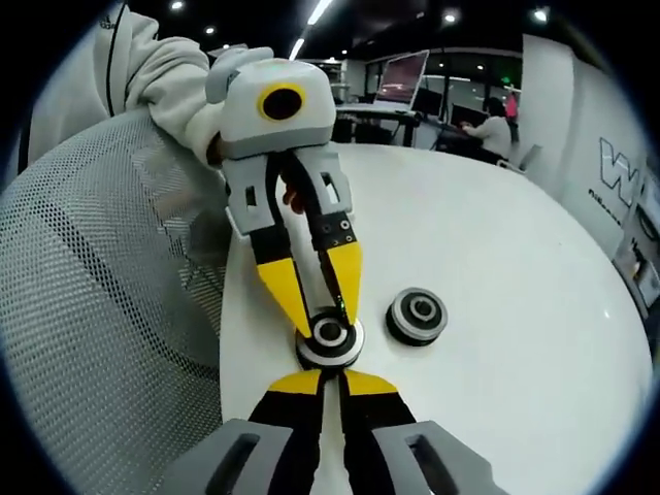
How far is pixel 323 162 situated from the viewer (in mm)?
143

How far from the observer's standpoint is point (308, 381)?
90mm

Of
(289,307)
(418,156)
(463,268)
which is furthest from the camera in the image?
(418,156)

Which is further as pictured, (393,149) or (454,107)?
(454,107)

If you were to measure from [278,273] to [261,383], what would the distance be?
0.07 metres

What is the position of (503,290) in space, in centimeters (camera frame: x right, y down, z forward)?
(18.3, 3.0, 18.0)

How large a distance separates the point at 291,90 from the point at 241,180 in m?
0.07

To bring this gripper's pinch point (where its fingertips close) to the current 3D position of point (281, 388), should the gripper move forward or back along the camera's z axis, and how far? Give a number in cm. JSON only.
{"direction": "back", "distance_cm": 4.6}

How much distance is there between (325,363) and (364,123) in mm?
3192

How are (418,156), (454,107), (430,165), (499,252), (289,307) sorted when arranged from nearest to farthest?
(289,307), (499,252), (430,165), (418,156), (454,107)

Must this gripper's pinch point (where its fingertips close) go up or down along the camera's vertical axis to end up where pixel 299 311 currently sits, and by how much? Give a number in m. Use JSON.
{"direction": "up", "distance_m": 0.035}

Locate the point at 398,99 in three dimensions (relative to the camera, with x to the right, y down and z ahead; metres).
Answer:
(0.223, -0.553, 0.564)

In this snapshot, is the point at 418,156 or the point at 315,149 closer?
the point at 315,149

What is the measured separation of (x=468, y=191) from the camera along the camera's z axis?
1.203 ft

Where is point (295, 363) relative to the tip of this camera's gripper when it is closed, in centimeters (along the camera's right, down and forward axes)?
(-2.8, 0.3, 0.3)

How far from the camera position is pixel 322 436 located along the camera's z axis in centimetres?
9.5

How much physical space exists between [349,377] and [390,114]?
0.70 metres

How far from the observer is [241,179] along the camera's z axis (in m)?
0.13

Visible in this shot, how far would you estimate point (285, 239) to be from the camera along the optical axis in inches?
4.87

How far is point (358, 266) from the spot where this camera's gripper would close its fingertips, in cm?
6.0

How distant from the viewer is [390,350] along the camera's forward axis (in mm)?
138

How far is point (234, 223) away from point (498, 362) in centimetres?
22.0

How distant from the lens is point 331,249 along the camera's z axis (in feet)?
0.42

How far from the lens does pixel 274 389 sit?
0.08 metres

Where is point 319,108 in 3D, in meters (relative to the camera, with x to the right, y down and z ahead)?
(-0.009, -0.096, 0.112)

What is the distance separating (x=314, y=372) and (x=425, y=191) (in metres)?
0.34

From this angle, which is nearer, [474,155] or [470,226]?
[470,226]
